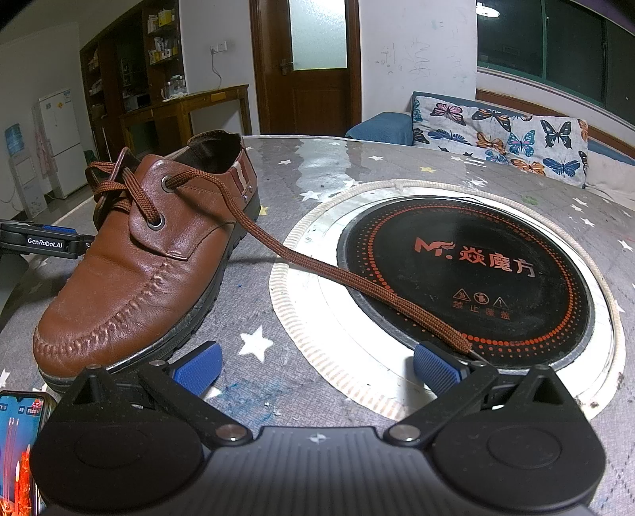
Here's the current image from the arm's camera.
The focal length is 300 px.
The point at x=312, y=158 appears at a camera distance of 0.430 metres.
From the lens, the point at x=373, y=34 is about 1.461 metres away.
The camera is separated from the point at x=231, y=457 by 0.048 metres.
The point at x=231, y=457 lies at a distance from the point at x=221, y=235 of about 0.167 metres.
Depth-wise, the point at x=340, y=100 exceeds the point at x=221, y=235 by 1.863 metres.
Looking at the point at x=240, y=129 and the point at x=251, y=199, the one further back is the point at x=240, y=129.
